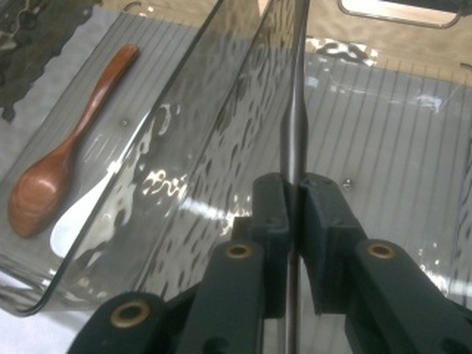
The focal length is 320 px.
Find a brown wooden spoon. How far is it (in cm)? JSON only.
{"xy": [43, 183], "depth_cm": 23.6}
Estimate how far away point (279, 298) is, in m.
0.076
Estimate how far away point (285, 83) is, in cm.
26.1
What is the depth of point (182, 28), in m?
0.299
